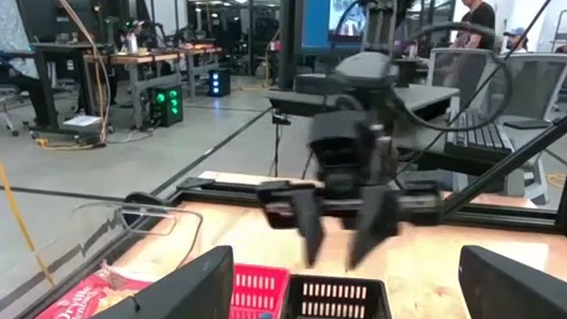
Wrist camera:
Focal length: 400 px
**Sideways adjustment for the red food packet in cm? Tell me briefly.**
24.9 centimetres left, approximately.

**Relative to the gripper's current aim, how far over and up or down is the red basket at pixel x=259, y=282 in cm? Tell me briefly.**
Move 7.0 centimetres left and 21.5 centimetres down.

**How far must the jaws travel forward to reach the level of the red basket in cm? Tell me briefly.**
Approximately 32.0 centimetres.

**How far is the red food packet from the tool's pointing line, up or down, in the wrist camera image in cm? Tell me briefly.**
Approximately 20.7 centimetres down.

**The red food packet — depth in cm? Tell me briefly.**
Maybe 44.3 centimetres.

